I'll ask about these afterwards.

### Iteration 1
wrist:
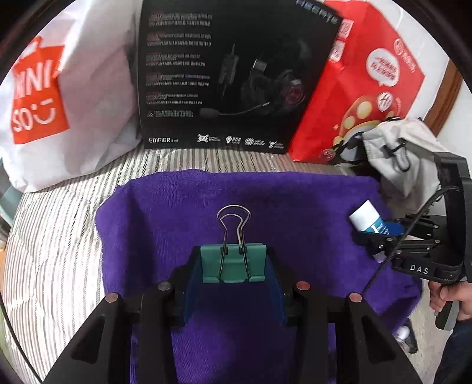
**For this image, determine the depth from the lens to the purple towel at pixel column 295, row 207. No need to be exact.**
approx. 0.20 m

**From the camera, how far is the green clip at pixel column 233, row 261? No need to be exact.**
approx. 0.11 m

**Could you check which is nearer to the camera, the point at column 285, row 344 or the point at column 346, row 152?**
the point at column 285, row 344

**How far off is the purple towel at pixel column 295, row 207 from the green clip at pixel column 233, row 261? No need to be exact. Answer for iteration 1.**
approx. 0.12 m

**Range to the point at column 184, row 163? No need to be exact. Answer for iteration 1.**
approx. 0.22 m


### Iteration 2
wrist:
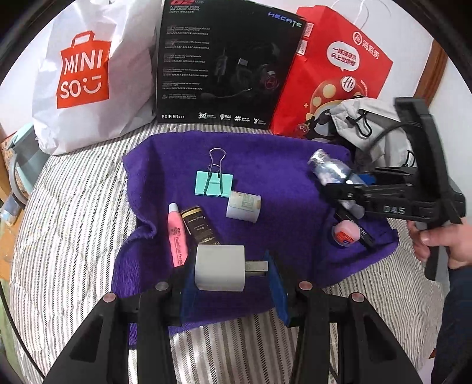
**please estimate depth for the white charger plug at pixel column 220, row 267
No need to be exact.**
approx. 0.10 m

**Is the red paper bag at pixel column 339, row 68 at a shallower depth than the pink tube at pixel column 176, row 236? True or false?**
false

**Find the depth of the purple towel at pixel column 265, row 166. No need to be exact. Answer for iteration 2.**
approx. 0.26 m

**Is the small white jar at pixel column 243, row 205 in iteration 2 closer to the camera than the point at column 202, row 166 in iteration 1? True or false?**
true

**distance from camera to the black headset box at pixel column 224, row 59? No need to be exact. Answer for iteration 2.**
approx. 0.21 m

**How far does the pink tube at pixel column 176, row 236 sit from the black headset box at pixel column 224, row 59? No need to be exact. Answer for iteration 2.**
approx. 0.25 m

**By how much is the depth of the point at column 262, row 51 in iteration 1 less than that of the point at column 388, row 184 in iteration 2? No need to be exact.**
0.03 m

